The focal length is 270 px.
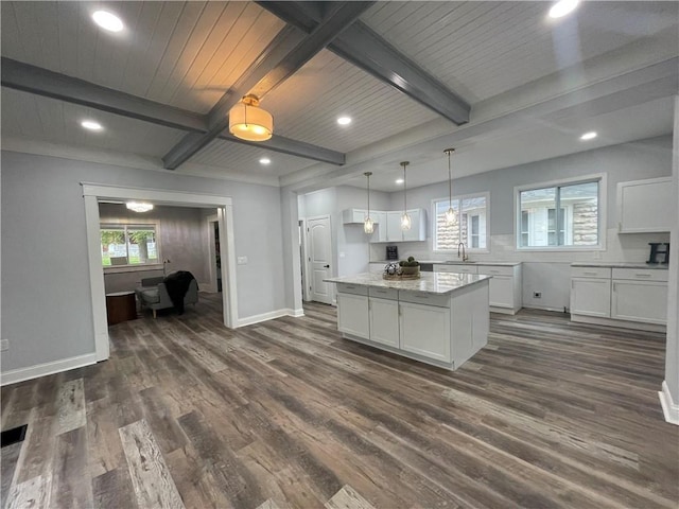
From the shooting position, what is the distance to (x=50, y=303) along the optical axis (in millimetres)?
3256

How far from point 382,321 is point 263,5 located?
10.2ft

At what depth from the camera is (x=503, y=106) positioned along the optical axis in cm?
258

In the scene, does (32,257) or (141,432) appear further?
(32,257)

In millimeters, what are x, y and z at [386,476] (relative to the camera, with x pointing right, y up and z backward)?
(284, -1339, -1641)

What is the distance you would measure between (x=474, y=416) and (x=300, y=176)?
4.21 m

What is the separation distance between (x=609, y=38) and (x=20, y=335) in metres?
6.11

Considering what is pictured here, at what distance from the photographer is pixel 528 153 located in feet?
14.6

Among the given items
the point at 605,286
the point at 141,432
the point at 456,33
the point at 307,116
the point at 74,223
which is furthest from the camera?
the point at 605,286

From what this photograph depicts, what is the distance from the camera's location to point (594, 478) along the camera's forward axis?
1575mm

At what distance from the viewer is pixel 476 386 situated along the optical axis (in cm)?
259

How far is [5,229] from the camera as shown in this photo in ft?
9.87

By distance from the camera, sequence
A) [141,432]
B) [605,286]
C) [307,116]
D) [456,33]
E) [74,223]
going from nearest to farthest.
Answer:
[456,33] → [141,432] → [307,116] → [74,223] → [605,286]

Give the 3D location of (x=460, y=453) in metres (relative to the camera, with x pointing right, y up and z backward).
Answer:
(0.80, -1.32, -1.80)

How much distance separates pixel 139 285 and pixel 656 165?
10.3m

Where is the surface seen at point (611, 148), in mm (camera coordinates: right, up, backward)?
(4287, 1663, -4289)

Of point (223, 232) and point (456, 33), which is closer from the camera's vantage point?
point (456, 33)

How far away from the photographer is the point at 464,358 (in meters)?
3.10

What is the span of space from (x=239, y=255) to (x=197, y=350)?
5.66 ft

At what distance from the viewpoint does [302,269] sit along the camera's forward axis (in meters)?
7.05

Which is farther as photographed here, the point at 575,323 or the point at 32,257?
the point at 575,323

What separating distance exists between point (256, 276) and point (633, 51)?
5192mm

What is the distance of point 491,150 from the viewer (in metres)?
4.17
